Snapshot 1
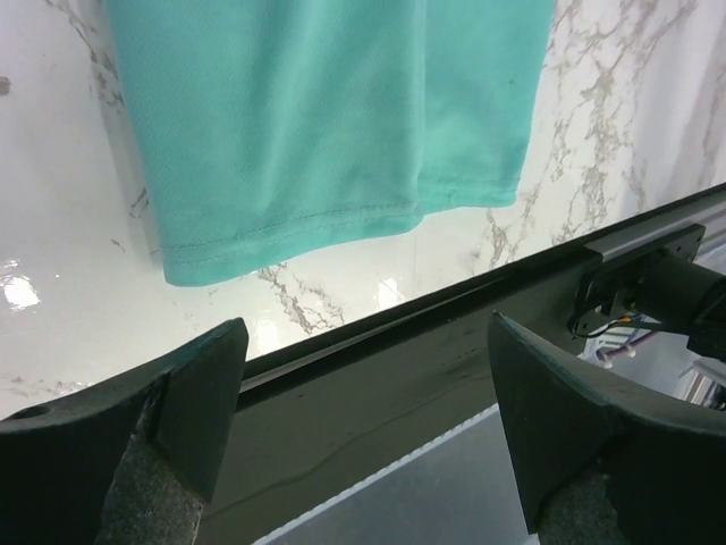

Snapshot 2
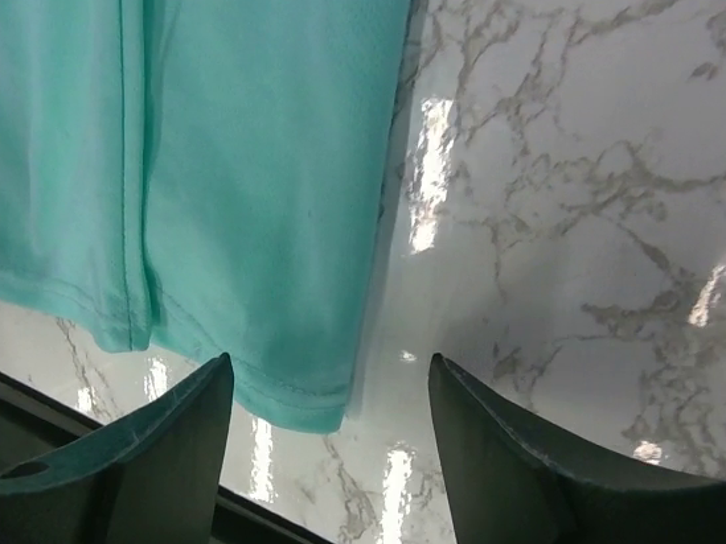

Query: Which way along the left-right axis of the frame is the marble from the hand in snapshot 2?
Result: right
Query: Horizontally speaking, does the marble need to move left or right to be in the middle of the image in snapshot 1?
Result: left
